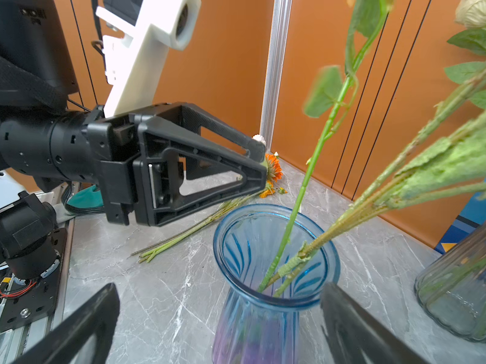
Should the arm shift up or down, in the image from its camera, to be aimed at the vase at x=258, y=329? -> down
